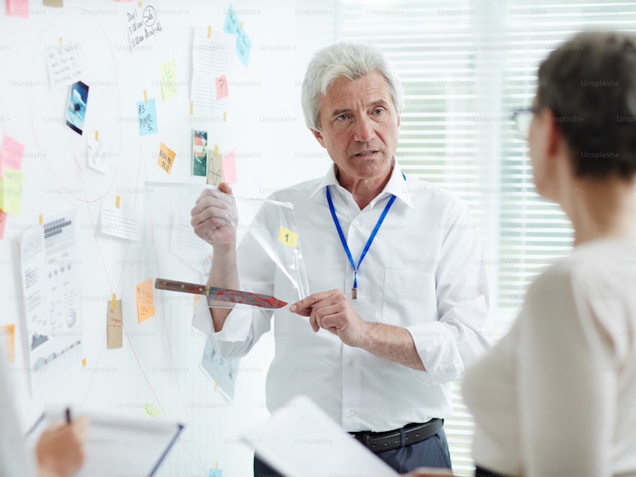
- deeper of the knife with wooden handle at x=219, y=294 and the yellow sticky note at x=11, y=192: the knife with wooden handle
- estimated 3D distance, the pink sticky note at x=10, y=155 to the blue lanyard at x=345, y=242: 0.7 m
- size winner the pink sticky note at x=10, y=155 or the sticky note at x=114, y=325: the sticky note
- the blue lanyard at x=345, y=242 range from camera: 1.9 m
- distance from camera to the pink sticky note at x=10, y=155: 1.5 m
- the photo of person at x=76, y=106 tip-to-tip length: 0.1 m
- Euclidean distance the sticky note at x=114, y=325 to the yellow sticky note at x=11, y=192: 0.4 m
